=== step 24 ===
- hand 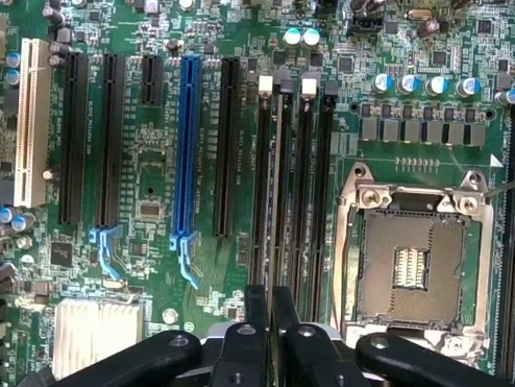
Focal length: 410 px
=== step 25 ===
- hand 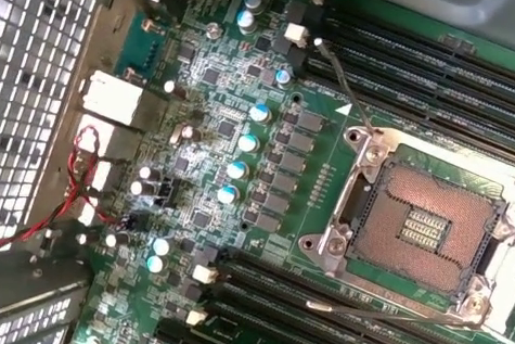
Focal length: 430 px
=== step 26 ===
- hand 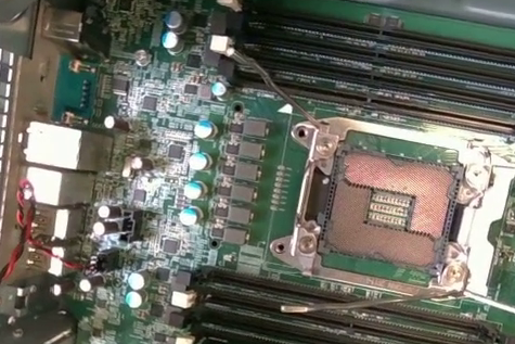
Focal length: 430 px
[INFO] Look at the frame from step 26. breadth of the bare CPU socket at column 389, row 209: 57 mm
